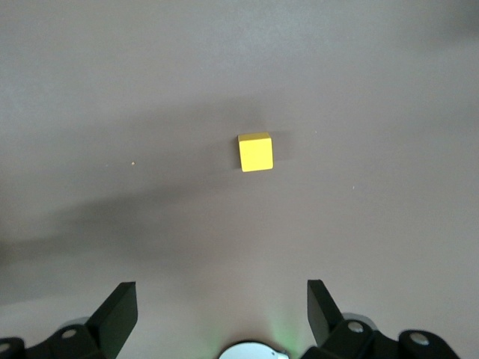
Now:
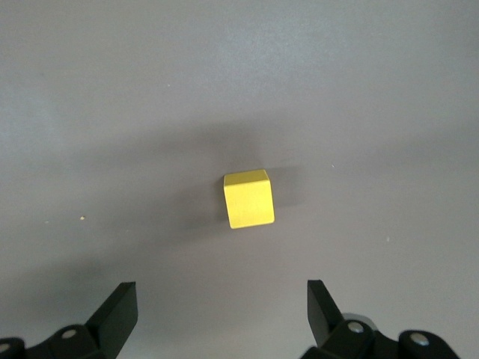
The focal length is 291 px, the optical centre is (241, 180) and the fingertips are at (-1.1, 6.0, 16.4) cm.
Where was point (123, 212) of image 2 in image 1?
[163, 160]
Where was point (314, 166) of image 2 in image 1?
[303, 131]
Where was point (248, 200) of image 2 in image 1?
[255, 152]
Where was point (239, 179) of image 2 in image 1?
[249, 137]
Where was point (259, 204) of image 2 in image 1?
[263, 155]
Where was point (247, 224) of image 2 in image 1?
[254, 169]
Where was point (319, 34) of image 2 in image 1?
[310, 35]
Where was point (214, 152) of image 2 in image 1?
[231, 119]
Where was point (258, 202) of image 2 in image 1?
[262, 154]
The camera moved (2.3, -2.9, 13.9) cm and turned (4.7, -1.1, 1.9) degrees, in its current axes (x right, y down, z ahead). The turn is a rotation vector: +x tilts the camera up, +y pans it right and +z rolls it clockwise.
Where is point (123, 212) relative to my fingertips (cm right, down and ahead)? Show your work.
Match in image 1: (163, 160)
Lens distortion: small
Without the rotation = (163, 160) rotated by (-4.7, 1.1, -1.9) degrees = (169, 186)
Disparity in x = 169 - 123 = 46 px
Pixels from centre = 169 - 241 = -72 px
Depth = (focal length × move right - pixels from centre × move ahead) / disparity = (291 × 2.3 - (-72) × 13.9) / 46 = (669.3 - (-1000.8)) / 46 = 1670.1 / 46 = 36.3 cm
Right of the camera = (x - centre x) × depth / focal length = (123 - 241) × 36.3 / 291 = -14.7 cm
Down from the camera = (y - centre y) × depth / focal length = (212 - 180) × 36.3 / 291 = 4.0 cm
From the fingertips = (right, down, depth) - fingertips = (-14.7, 4.0, 36.3) - (-1.1, 6.0, 16.4) = (-13.6, -2.0, 19.9) cm
Would the fingertips close on that exact spot? no
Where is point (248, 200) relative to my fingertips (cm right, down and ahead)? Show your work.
Match in image 1: (255, 152)
Lens distortion: small
Without the rotation = (255, 152) rotated by (-4.7, 1.1, -1.9) degrees = (260, 175)
Disparity in y = 175 - 200 = -25 px
Pixels from centre = 175 - 180 = -5 px
Depth = (focal length × move down - pixels from centre × move ahead) / disparity = (291 × (-2.9) - (-5) × 13.9) / (-25) = (-843.9 - (-69.5)) / (-25) = -774.4 / (-25) = 31.0 cm
Right of the camera = (x - centre x) × depth / focal length = (248 - 241) × 31.0 / 291 = 0.7 cm
Down from the camera = (y - centre y) × depth / focal length = (200 - 180) × 31.0 / 291 = 2.1 cm
From the fingertips = (right, down, depth) - fingertips = (0.7, 2.1, 31.0) - (-1.1, 6.0, 16.4) = (1.8, -3.9, 14.6) cm
Would the fingertips close on that exact spot? no
